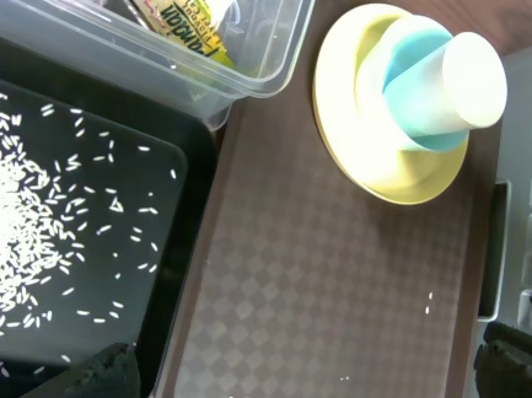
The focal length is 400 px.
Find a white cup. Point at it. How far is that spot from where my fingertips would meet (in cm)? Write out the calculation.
Where the fingertips would meet: at (302, 363), depth ≈ 9.5 cm
White cup: at (445, 97), depth ≈ 30.0 cm
Ahead = object depth - fingertip depth = 30.0 - 9.5 = 20.5 cm
Right of the fingertips ≈ 10.6 cm
Down from the fingertips ≈ -12.8 cm
Distance = √(ahead² + right² + down²) = √(20.5² + 10.6² + (-12.8)²) = 26.4 cm
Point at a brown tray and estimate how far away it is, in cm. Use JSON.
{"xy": [311, 355], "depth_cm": 32.9}
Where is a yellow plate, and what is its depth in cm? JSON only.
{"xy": [404, 176], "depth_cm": 38.3}
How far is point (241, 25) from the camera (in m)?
0.30
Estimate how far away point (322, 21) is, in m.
0.35
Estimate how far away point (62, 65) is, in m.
0.23
